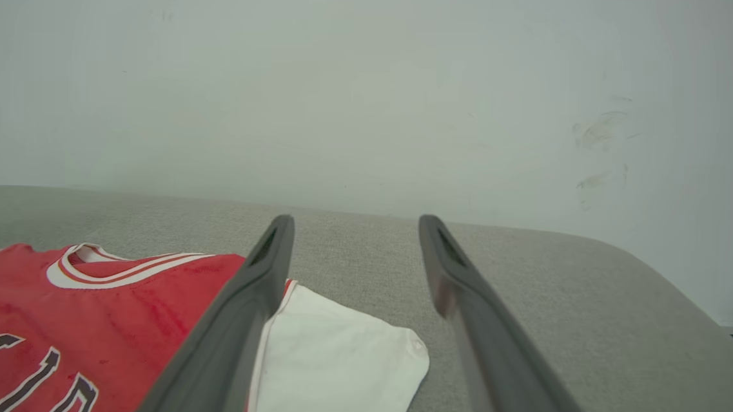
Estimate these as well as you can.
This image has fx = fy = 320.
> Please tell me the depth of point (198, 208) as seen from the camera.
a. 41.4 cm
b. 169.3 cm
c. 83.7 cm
a. 41.4 cm
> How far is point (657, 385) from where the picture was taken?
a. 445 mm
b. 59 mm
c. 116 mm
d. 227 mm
d. 227 mm
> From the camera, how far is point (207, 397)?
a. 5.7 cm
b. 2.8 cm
a. 5.7 cm
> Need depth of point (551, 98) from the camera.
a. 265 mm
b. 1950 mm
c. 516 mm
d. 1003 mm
c. 516 mm
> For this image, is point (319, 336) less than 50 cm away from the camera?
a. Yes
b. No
a. Yes
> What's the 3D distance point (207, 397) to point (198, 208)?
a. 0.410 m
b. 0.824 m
a. 0.410 m
